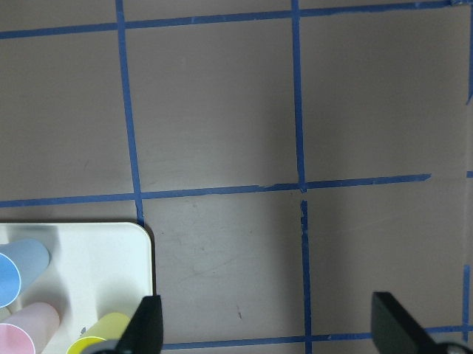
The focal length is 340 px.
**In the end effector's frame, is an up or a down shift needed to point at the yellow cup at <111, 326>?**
Down

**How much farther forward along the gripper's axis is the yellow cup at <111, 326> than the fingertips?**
297mm

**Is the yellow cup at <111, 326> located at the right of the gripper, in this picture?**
No

